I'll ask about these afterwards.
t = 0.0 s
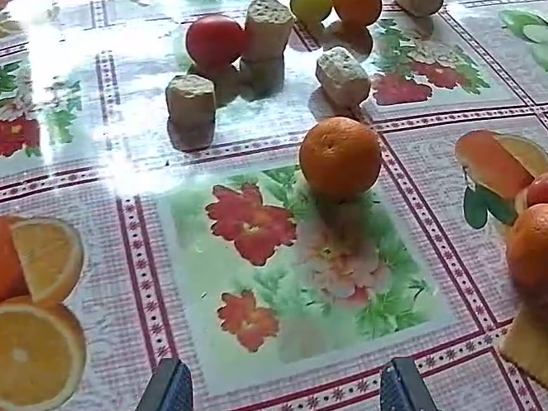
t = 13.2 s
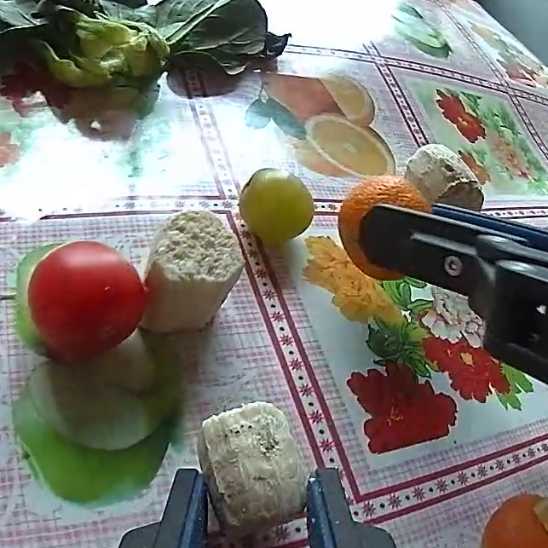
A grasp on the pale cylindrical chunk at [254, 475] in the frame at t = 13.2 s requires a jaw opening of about 0.9 inches.
